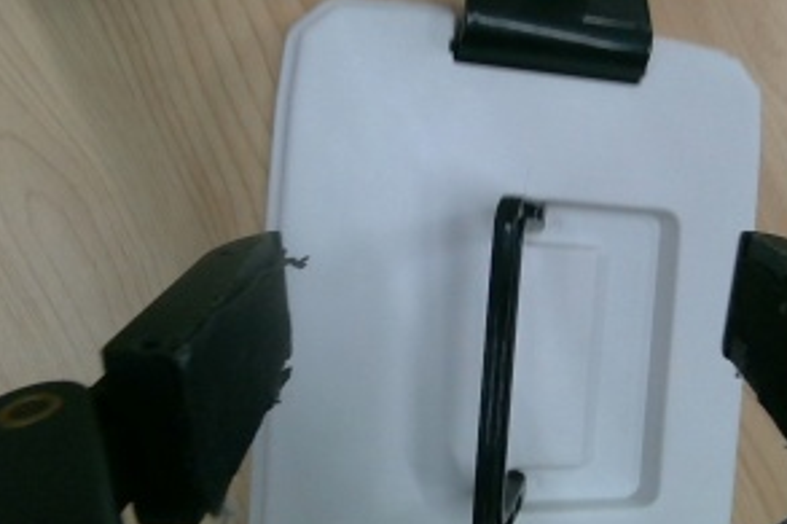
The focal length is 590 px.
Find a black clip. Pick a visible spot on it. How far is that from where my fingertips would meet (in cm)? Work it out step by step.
Where the fingertips would meet: at (507, 267), depth ≈ 11.2 cm
Black clip: at (551, 20), depth ≈ 19.0 cm
Forward = object depth − fingertip depth = 19.0 − 11.2 = 7.8 cm
Right of the fingertips ≈ 2.1 cm
Down from the fingertips ≈ -7.6 cm
Straight-line distance = √(forward² + right² + down²) = √(7.8² + 2.1² + (-7.6)²) = 11.1 cm
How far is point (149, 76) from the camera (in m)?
0.203
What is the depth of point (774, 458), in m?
0.255
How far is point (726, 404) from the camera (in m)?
0.223
